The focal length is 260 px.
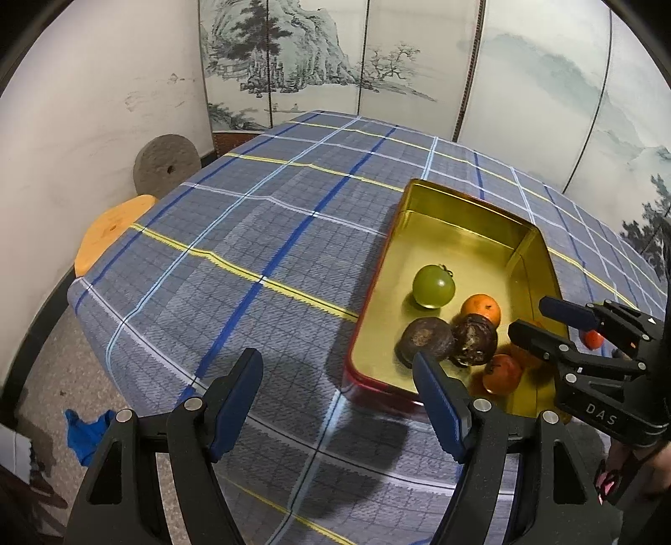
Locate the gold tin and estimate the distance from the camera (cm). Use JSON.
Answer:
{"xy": [461, 201], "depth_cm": 26.4}

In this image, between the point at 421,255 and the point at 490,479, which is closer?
the point at 490,479

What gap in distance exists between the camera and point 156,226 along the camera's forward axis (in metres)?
0.27

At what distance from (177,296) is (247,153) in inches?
12.39

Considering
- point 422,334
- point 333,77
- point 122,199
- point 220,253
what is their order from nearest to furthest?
point 422,334, point 220,253, point 333,77, point 122,199

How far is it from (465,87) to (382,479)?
1.01 m

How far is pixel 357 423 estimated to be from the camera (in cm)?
15.6

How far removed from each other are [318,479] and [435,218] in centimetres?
29.5

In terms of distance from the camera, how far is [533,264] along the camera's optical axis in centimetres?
23.8

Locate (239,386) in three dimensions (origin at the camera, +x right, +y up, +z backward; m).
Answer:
(-0.036, -0.038, -0.085)

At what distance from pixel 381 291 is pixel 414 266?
0.05m

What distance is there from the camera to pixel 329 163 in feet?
1.24

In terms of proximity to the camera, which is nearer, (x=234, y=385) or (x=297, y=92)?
(x=234, y=385)

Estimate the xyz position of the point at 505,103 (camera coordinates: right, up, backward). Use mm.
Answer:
(577, 615, -571)

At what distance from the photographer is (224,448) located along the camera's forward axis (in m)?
0.06

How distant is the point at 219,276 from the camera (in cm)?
22.7

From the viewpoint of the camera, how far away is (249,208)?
296 mm

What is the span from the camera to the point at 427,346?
16.5cm
